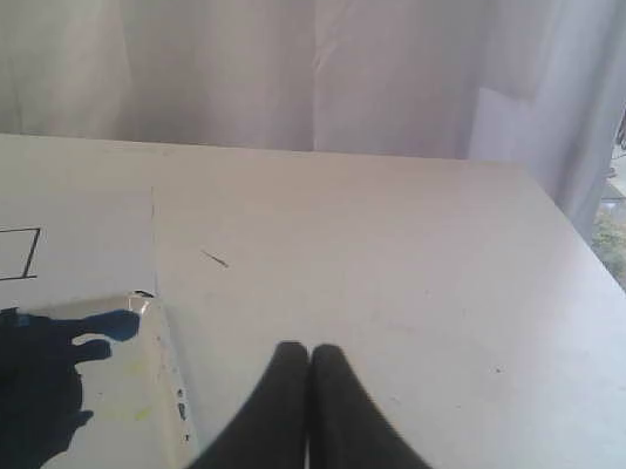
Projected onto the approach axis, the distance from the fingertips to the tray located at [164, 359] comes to 9.2 inches.
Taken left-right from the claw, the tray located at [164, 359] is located 3.7 inches left.
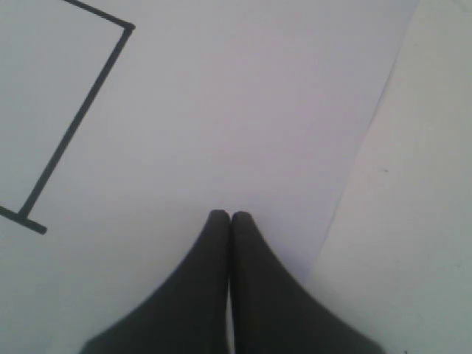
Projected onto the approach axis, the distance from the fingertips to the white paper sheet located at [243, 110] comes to 1.5 inches.
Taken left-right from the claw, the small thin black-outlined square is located 2.8 inches left.
